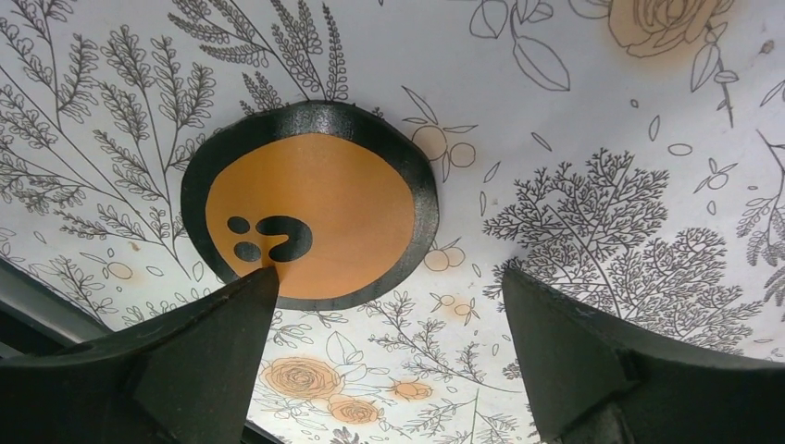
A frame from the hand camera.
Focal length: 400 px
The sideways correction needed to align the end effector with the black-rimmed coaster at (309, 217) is 26 mm to the left.
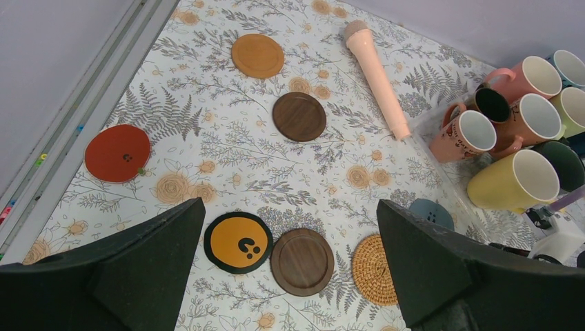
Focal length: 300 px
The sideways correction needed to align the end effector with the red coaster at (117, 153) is 237 mm to the left.
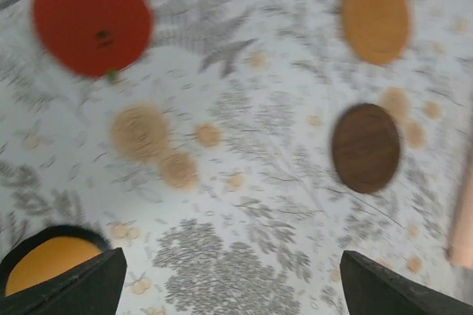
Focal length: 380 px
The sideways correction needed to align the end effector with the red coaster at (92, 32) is 105 mm to the left.
